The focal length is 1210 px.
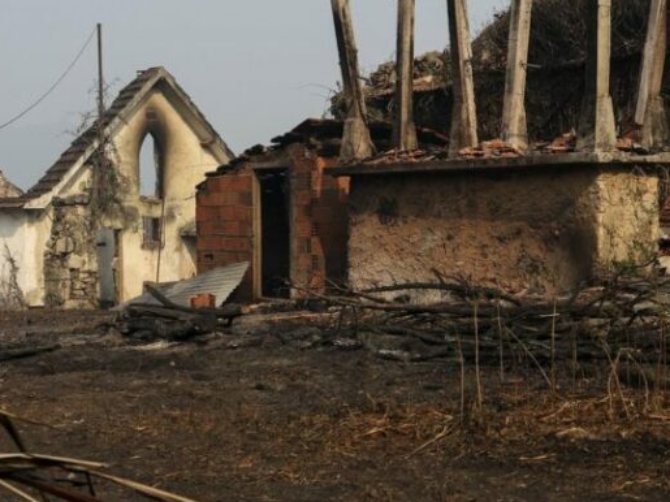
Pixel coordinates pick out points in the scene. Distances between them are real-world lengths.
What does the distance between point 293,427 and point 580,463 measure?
1724 millimetres

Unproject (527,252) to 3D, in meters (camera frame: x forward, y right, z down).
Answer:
(11.95, 1.87, 0.02)

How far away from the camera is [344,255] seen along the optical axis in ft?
48.2

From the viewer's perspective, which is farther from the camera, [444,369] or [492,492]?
[444,369]

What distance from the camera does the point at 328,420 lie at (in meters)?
6.58

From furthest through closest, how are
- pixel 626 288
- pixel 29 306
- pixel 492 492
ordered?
1. pixel 29 306
2. pixel 626 288
3. pixel 492 492

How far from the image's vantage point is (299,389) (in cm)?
789

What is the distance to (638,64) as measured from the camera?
14.5 m

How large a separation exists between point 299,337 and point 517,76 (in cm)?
437

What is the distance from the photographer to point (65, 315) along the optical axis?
701 inches

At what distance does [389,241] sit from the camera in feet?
43.5

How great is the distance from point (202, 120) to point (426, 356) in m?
23.5

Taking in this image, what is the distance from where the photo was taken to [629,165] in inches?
459

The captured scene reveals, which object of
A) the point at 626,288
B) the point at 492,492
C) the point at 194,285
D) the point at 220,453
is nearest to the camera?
the point at 492,492

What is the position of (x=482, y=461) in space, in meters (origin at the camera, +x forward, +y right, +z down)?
(5.53, 0.66, 0.95)

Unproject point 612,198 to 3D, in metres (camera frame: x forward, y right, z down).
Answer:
(11.48, 2.58, -0.49)

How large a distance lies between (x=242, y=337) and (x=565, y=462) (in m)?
5.60

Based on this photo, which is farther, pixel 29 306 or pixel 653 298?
pixel 29 306

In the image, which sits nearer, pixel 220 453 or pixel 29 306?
pixel 220 453

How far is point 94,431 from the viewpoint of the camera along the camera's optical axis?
21.9 feet

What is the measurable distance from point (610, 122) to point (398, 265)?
2831 mm

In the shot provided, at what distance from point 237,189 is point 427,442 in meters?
10.2

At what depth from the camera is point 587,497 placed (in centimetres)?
478
